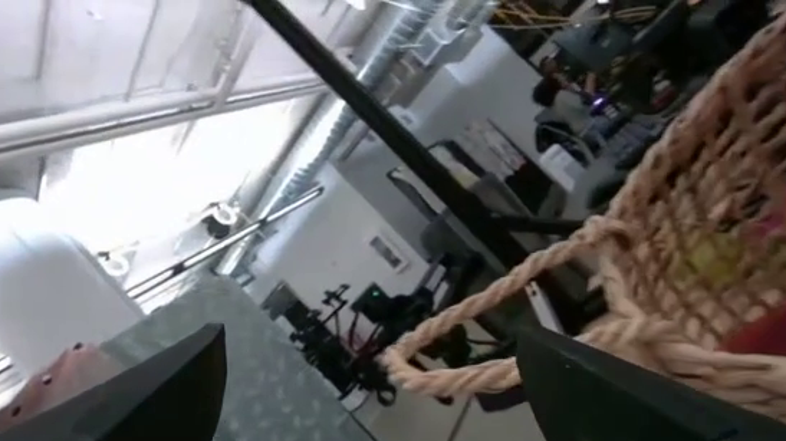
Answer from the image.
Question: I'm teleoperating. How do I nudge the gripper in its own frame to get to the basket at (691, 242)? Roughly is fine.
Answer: 258 mm right, then 53 mm down, then 237 mm forward.

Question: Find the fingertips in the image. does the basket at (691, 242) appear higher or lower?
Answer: Higher.

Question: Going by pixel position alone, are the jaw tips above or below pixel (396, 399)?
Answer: Above.

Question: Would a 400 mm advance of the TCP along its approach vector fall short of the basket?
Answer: No.

